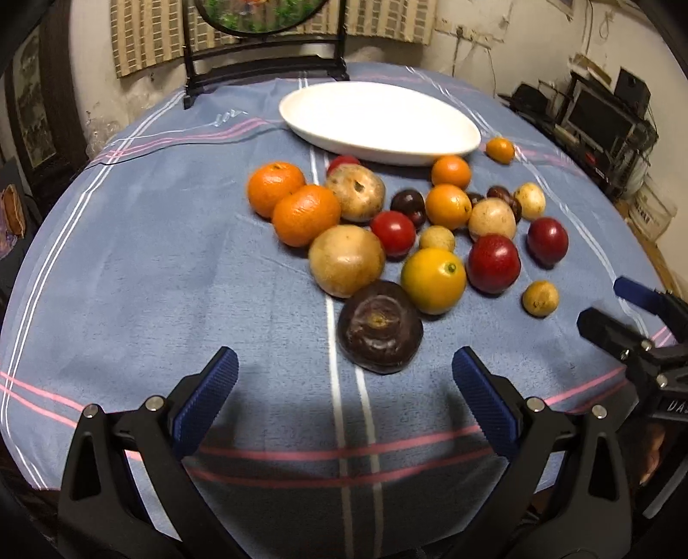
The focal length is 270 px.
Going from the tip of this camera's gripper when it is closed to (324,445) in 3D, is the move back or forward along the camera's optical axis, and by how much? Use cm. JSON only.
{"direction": "back", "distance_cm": 3.0}

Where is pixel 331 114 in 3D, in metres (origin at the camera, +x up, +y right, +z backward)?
(0.217, -0.018, -0.316)

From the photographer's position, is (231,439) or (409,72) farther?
(409,72)

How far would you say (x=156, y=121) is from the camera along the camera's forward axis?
329mm

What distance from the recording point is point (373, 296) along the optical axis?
0.441 feet

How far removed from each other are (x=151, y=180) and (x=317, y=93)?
0.261m

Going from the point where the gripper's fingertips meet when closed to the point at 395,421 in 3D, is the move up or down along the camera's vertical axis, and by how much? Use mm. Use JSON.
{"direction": "down", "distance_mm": 36}

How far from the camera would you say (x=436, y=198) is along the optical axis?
0.184 m

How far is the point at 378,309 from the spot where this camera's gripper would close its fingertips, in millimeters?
24

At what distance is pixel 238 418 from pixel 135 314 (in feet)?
0.338

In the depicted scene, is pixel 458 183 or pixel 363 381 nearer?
pixel 363 381

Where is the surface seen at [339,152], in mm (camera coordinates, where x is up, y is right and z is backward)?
(115, -5, -235)

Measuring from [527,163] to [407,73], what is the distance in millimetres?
445

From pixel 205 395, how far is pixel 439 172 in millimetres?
236

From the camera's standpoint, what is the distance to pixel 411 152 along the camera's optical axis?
8.32 inches

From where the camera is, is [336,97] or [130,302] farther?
[336,97]

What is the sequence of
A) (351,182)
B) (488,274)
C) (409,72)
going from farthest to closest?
(409,72)
(351,182)
(488,274)

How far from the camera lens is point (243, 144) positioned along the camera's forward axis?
0.268m

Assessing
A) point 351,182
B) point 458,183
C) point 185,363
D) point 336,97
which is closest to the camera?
point 185,363

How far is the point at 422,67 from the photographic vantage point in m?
0.953

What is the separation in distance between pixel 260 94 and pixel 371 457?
51.5 cm

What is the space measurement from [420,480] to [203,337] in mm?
136

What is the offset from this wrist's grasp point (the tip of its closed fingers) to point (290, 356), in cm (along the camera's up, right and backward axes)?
(-0.9, -2.8, -0.1)

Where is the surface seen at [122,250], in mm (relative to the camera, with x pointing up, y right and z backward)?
(19, -190, -166)

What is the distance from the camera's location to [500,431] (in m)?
0.062

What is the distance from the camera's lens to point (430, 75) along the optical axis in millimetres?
552

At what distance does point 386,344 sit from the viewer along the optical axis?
0.121 m
